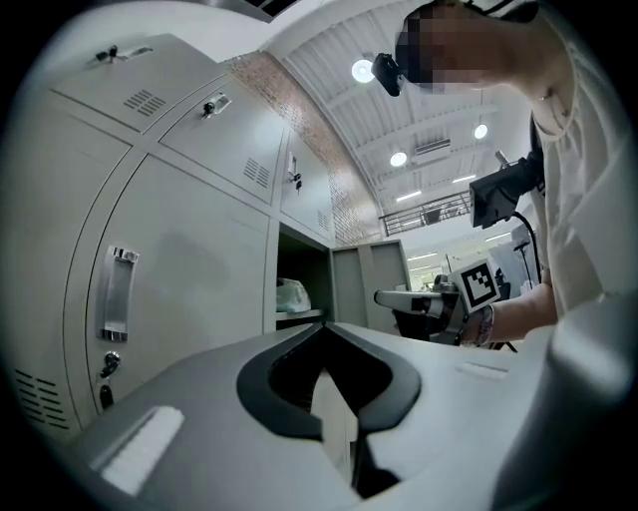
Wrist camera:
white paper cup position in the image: can't see any white paper cup
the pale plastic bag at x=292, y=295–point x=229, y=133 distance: 44 centimetres
